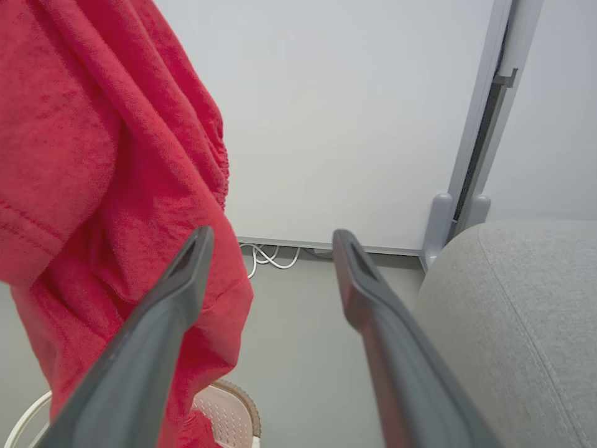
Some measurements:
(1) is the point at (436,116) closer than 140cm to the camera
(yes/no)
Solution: yes
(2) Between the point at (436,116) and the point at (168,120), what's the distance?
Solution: 63.0cm
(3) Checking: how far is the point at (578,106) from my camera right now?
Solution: 58.3cm
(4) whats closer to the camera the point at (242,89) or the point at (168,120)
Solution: the point at (168,120)
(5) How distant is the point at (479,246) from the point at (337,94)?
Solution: 40.0cm
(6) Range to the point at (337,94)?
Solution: 62.6cm
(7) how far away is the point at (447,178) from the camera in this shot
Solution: 69.2cm
